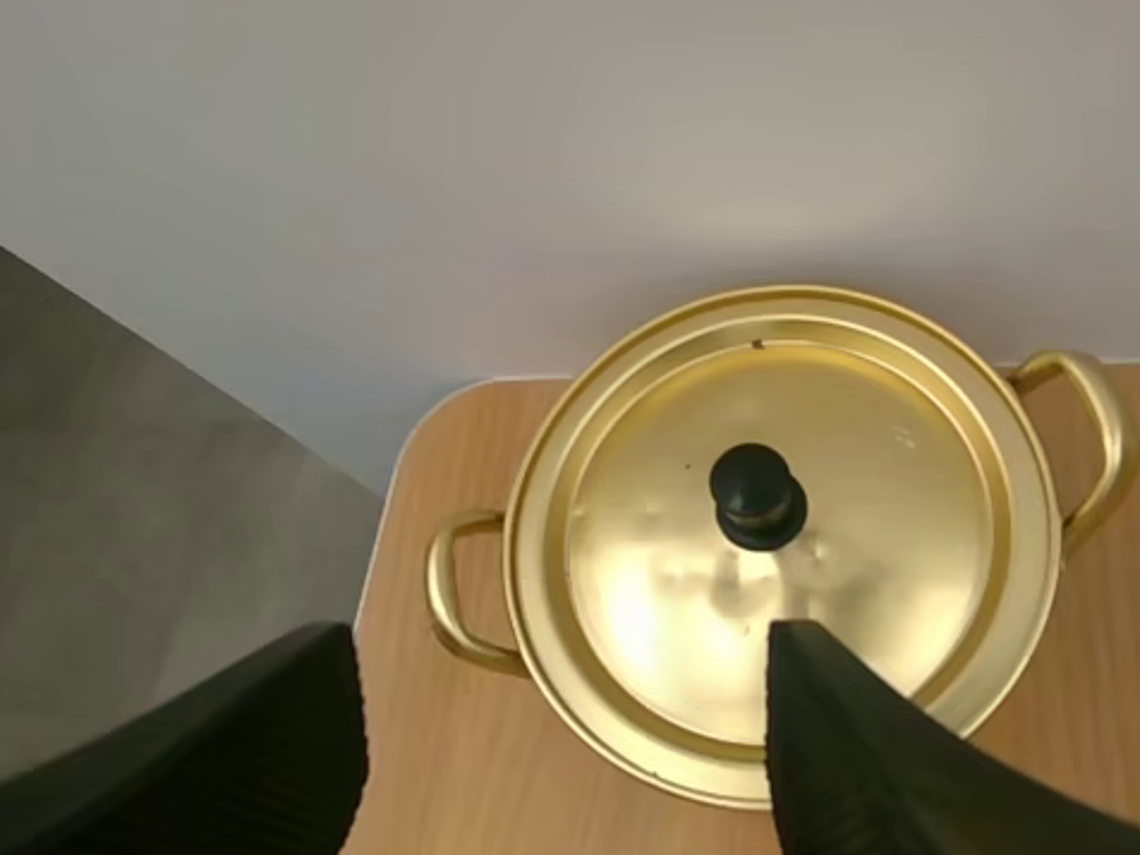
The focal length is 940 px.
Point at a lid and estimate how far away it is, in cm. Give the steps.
Location: (877, 487)
Edges: (520, 627), (1037, 445)
Size in the image = sqrt((1037 - 520)**2 + (627 - 445)**2) = 548 px
Real size ~ 16.6 cm
Depth = focal length * real size / size in the image = 940 * 16.6 / 548 = 28.5 cm
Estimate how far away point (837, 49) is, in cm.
24.1
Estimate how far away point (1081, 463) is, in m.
0.34
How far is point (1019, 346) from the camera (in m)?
0.36
